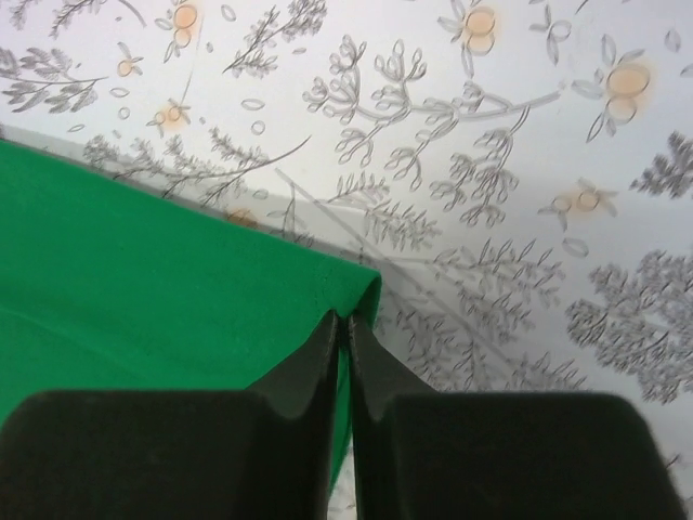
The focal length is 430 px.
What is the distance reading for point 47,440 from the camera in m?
0.032

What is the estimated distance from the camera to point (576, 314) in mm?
158

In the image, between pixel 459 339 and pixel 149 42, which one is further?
pixel 149 42

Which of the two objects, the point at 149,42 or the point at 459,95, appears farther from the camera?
the point at 149,42

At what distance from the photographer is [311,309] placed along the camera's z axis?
0.184m

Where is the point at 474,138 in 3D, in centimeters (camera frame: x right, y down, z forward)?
(5.0, -5.0, 16.6)

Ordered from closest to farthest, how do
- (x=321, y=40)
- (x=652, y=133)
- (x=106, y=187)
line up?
1. (x=652, y=133)
2. (x=321, y=40)
3. (x=106, y=187)

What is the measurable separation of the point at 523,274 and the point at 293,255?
0.094m

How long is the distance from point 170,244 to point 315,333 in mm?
114

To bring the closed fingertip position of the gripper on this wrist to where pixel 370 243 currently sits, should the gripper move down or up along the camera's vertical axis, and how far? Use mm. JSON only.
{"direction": "up", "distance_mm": 28}

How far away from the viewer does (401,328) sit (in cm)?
17.8

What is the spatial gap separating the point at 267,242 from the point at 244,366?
0.189ft

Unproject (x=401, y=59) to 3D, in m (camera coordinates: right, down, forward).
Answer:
(0.022, -0.084, 0.174)

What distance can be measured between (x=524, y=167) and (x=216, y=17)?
15.6cm

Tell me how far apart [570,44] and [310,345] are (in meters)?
0.144

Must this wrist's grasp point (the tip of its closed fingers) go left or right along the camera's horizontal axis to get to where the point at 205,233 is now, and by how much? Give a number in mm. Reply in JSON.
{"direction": "left", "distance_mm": 64}

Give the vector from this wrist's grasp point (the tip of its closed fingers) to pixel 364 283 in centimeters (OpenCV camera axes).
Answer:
(0.9, -1.2, 2.6)

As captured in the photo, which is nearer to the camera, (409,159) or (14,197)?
(409,159)

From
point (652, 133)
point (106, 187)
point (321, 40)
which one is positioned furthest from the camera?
point (106, 187)

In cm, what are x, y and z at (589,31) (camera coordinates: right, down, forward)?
(8.8, -8.4, 15.3)

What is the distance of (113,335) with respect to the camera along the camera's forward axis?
0.212 metres

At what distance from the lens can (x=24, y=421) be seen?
0.108 ft

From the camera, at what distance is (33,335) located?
0.737 feet

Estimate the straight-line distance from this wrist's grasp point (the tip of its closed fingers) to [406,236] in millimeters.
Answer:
48

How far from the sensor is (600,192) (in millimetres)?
154

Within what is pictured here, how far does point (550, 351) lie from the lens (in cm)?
16.1

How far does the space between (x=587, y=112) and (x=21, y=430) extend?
18.0cm
